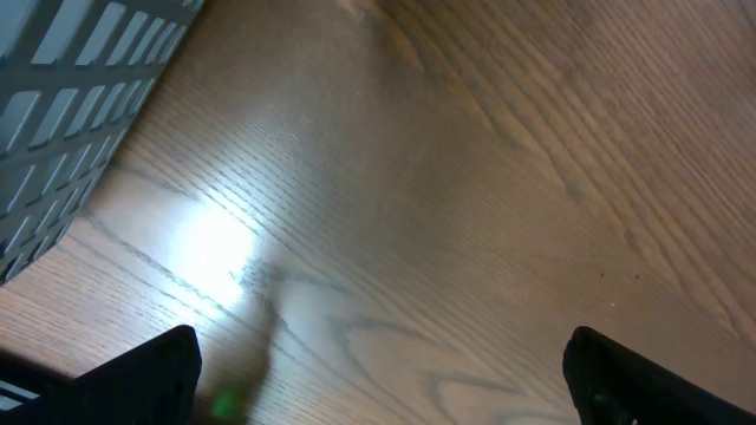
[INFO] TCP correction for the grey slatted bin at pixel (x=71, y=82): Left 12.4 cm, up 5.2 cm
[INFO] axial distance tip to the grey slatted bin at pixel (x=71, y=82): 8.9 cm
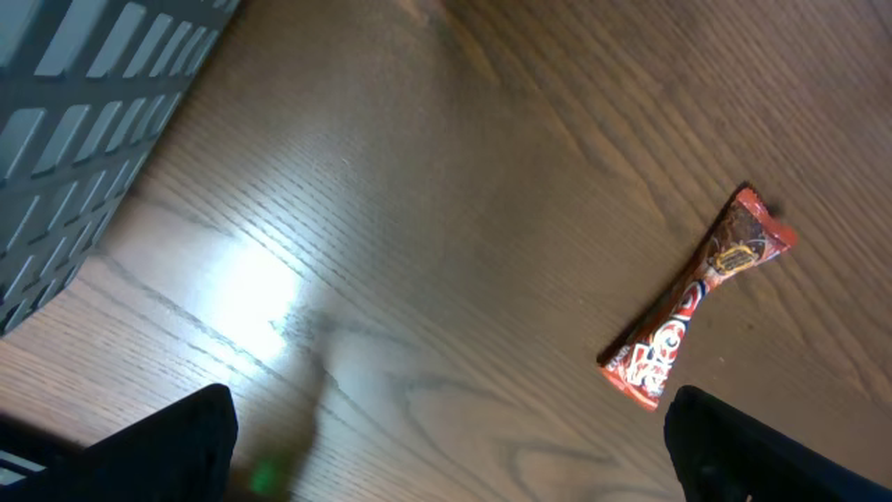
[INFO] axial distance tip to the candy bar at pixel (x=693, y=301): 21.3 cm
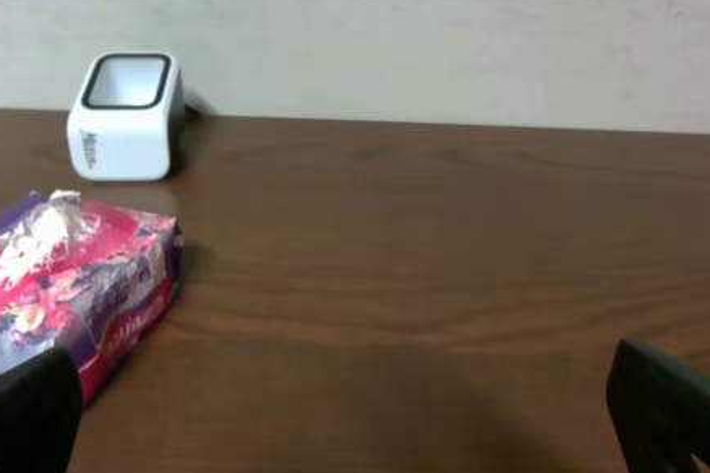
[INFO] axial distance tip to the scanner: 37.1 cm
